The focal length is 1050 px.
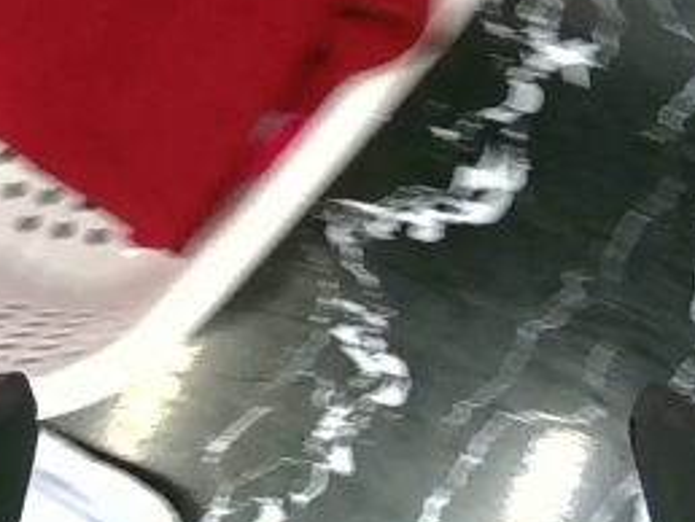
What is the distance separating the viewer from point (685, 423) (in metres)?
0.132

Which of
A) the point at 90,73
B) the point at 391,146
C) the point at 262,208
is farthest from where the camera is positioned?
the point at 391,146

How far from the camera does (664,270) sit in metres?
0.349

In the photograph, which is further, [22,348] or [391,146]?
[391,146]

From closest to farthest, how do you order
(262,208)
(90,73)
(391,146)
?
(262,208) → (90,73) → (391,146)

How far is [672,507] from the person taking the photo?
13.6cm

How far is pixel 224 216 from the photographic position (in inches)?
11.02

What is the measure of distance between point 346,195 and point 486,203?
47mm

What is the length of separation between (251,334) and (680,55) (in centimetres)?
17.0

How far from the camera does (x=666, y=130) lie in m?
0.347

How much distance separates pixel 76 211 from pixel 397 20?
0.477 ft

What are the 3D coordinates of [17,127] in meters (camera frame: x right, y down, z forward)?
(-0.098, -0.040, 0.312)

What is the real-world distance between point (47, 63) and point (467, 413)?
17.5 cm

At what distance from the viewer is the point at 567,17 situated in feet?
1.139

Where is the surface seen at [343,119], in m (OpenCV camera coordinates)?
(-0.001, -0.036, 0.266)

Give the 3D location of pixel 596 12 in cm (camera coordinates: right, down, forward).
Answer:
(8.2, -8.2, 34.7)

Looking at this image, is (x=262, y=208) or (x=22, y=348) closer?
(x=262, y=208)

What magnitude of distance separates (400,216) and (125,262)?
0.092 metres

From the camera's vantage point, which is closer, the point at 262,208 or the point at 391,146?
the point at 262,208

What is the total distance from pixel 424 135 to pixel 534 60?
0.044 meters

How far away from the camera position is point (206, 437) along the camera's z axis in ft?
1.180

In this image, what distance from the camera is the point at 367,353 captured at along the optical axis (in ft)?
1.166

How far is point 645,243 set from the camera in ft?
1.145
